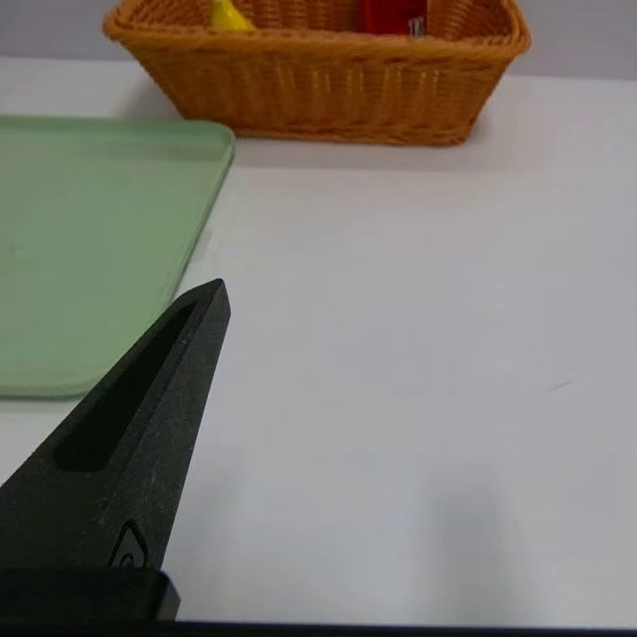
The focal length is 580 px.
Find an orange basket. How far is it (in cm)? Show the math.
Location: (303, 78)
Edges: (149, 72), (502, 72)
Span in pixels = 502 - 149 = 353 px
Physical span ~ 24.7 cm
Depth = focal length * physical span / span in pixels = 580 * 24.7 / 353 = 40.6 cm
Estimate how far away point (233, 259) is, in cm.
33.6
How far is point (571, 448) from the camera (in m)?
0.248
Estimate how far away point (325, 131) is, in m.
0.445
